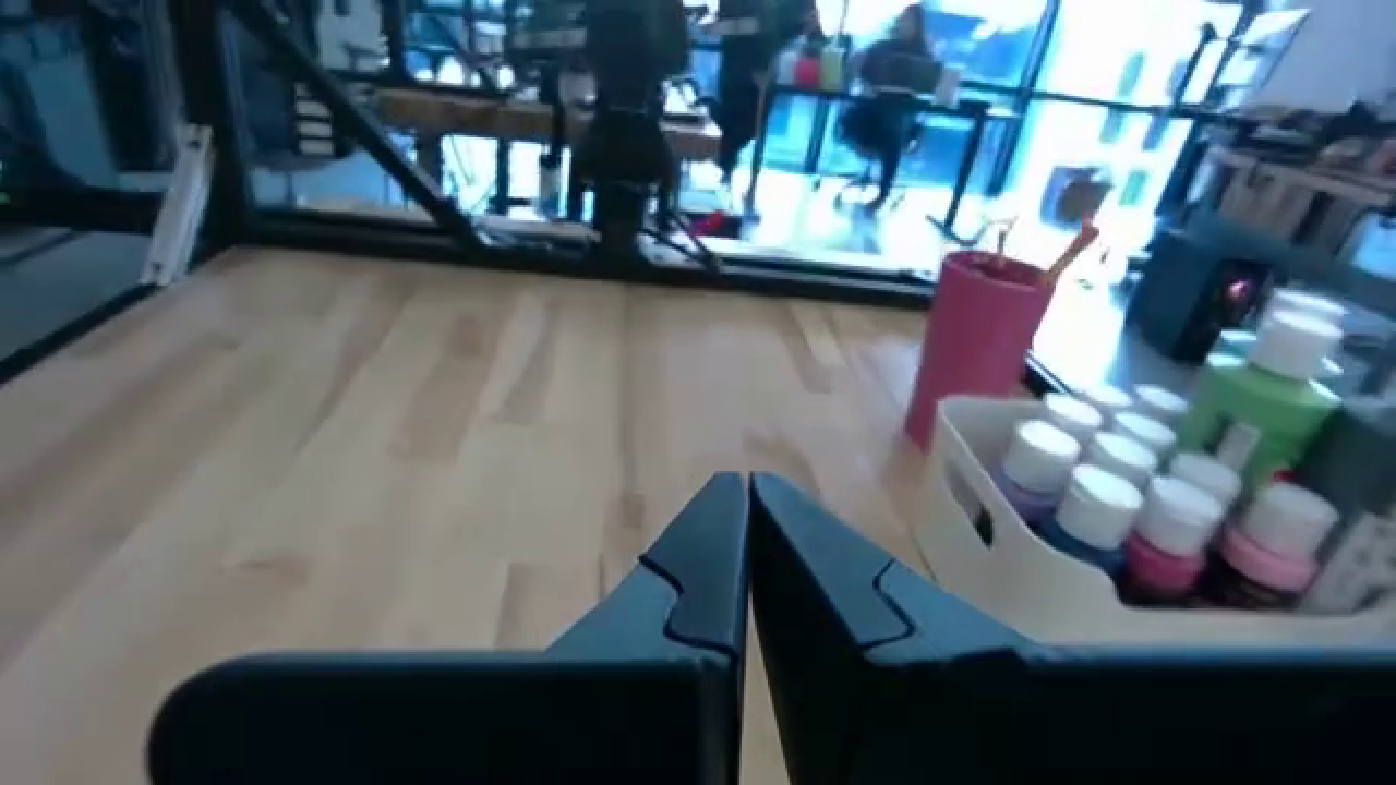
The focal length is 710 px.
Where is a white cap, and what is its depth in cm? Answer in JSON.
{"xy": [1102, 502], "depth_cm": 28.0}
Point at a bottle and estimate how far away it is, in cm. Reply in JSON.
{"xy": [1261, 406], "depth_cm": 30.7}
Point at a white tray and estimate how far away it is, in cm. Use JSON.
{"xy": [1050, 596], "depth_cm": 28.9}
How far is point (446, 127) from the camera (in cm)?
159.2
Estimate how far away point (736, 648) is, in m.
0.061
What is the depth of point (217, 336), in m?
0.508
